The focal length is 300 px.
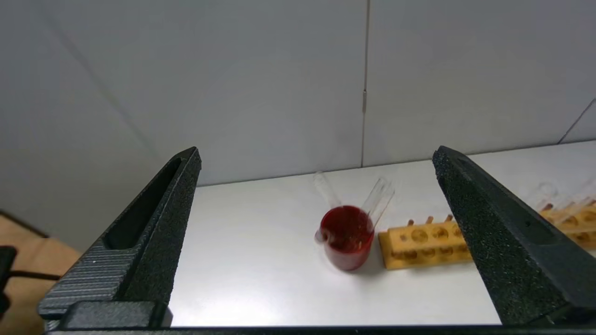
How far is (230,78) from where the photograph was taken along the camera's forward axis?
46.1 cm

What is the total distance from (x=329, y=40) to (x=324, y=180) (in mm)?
299

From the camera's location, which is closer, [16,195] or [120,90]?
[120,90]

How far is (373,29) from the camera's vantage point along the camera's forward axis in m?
0.405

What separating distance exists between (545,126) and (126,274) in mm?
711

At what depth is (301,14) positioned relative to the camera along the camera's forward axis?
0.387 meters

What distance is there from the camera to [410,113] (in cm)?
52.4

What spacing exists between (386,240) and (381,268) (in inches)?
1.82

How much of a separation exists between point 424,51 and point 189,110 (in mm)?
380

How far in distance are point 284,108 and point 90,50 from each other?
293mm

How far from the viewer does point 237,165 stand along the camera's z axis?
624mm

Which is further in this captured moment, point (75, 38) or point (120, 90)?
point (120, 90)

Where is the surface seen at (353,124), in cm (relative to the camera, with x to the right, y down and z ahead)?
(10.5, -7.3, 54.1)

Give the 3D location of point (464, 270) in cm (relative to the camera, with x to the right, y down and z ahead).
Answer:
(27.3, 16.9, 47.9)

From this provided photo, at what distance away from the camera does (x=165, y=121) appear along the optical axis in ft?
1.727

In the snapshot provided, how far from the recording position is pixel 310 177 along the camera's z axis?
64.2cm

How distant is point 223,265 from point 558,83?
0.647 meters

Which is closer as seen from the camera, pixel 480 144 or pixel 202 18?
pixel 202 18

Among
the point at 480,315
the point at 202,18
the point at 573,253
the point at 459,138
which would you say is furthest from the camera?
the point at 459,138

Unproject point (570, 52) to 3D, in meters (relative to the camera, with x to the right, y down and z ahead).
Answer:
(0.408, -0.167, 0.442)

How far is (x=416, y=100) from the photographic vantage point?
19.71 inches

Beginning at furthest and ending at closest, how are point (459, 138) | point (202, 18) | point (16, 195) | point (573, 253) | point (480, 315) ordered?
1. point (16, 195)
2. point (459, 138)
3. point (480, 315)
4. point (202, 18)
5. point (573, 253)

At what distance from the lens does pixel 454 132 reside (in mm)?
562
